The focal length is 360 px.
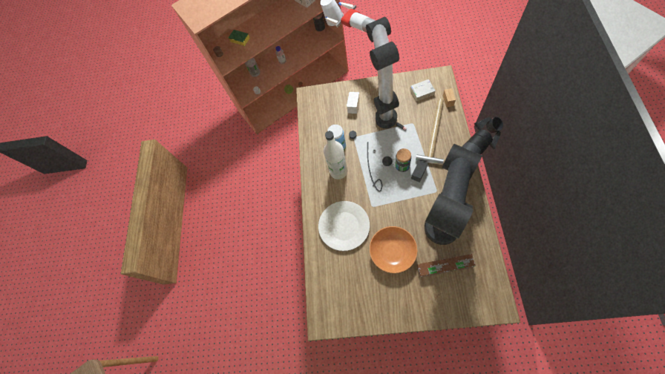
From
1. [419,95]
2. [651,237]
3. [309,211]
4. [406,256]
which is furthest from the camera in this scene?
[419,95]

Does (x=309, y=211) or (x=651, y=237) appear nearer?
(x=651, y=237)

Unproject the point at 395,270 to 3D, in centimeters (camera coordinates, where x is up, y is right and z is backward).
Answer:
(-30.5, 23.2, -130.6)

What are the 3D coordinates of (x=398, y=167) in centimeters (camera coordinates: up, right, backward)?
(8.0, 27.0, -145.0)

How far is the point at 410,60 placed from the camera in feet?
8.070

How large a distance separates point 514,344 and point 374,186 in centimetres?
106.8

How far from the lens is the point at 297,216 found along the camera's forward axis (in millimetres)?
2121

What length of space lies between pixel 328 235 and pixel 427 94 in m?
0.769

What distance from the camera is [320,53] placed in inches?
86.80

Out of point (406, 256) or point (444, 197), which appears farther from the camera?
point (406, 256)

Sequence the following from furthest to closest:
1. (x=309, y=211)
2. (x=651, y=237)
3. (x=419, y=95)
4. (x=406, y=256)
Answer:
(x=419, y=95), (x=309, y=211), (x=406, y=256), (x=651, y=237)

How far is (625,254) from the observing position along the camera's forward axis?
102.0cm

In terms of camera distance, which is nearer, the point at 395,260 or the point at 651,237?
the point at 651,237

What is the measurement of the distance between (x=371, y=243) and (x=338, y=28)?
1452mm

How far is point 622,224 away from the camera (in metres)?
1.018

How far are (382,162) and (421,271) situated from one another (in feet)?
1.538

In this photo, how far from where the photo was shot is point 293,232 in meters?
2.085

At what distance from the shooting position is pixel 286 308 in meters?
1.924

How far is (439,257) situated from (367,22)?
0.982 meters

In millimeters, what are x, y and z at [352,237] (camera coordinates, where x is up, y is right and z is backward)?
(-199, 80, -1399)

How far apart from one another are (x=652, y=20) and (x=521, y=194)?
1.145 meters

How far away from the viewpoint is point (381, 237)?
1370 mm

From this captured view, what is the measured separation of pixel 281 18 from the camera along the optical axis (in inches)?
77.32
